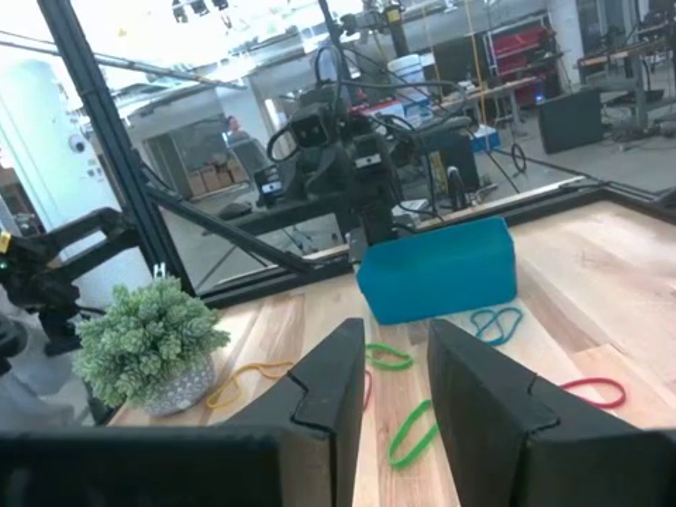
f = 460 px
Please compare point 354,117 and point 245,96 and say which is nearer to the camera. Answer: point 354,117
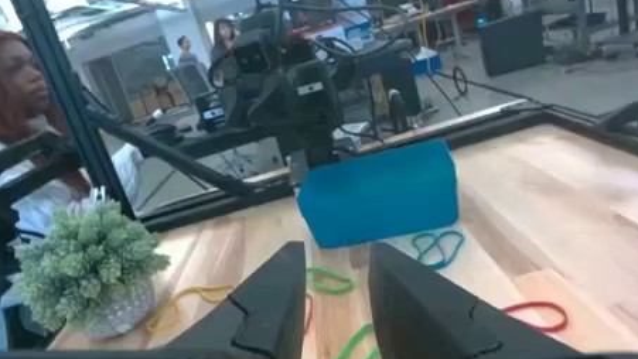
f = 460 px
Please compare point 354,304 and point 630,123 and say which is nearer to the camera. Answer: point 354,304
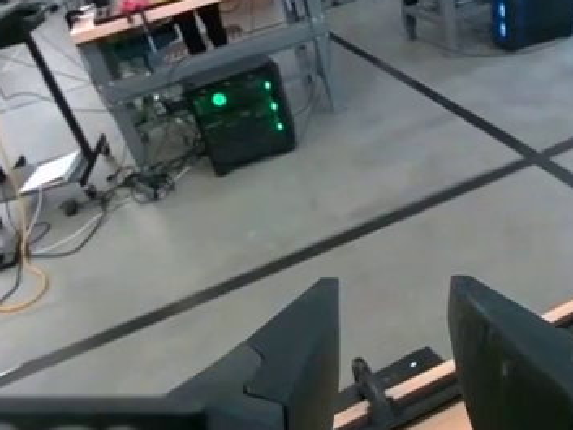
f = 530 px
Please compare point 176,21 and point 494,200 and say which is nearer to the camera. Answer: point 494,200
